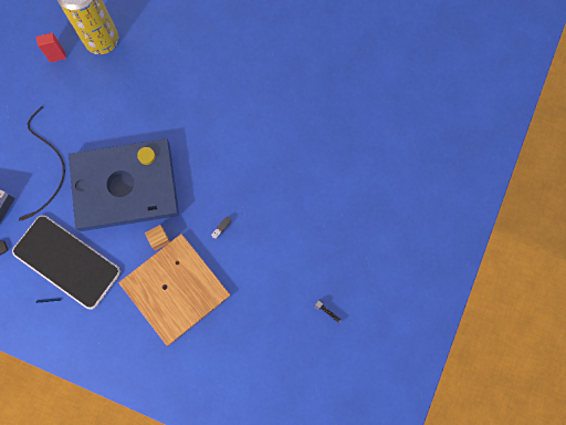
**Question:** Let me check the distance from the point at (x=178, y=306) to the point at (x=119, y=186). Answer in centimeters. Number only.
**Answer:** 19

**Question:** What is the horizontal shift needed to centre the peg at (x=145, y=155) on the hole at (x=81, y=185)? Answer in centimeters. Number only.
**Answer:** 10

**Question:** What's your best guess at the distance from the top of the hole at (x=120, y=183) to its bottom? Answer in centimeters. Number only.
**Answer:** 2

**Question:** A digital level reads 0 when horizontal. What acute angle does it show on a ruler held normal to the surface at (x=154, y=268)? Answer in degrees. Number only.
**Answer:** 90

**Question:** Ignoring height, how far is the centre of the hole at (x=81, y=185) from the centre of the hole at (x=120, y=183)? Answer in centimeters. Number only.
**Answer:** 5

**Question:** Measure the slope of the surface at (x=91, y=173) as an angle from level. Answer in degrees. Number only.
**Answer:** 0

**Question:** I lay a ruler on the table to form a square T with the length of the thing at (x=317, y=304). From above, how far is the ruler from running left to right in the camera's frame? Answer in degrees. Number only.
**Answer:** 55

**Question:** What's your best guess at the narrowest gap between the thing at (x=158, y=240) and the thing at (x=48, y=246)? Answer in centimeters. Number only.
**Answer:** 5

